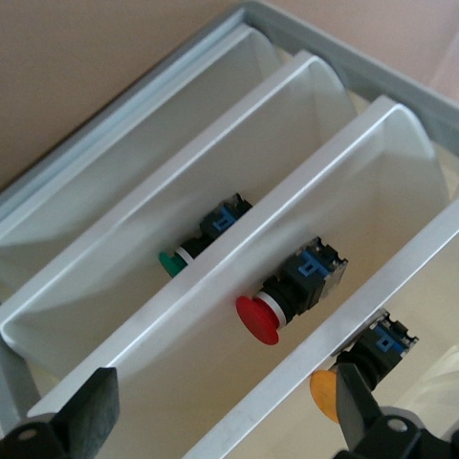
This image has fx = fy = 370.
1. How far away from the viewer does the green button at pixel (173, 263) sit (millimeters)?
267 mm.
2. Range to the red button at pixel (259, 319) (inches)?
9.4 in.
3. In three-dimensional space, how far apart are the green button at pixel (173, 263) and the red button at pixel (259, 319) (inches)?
3.0 in.
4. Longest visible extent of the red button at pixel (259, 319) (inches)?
1.5 in.
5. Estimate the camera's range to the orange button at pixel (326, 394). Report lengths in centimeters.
22.9 cm.
